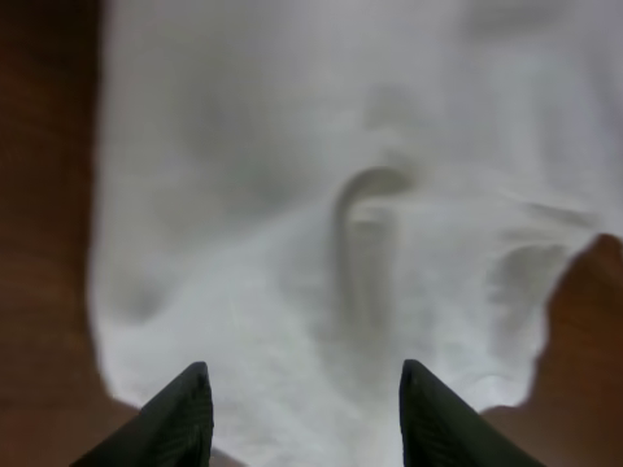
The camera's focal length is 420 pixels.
Between pixel (x=7, y=341) and pixel (x=614, y=340), the nearer to the camera turns out to be pixel (x=7, y=341).
For pixel (x=264, y=126) versus pixel (x=496, y=260), closer to the camera is pixel (x=264, y=126).
In the comparison between pixel (x=535, y=123) and pixel (x=183, y=319), the closer to the camera is pixel (x=183, y=319).
By my estimate, pixel (x=295, y=273) is 13 cm from the camera.
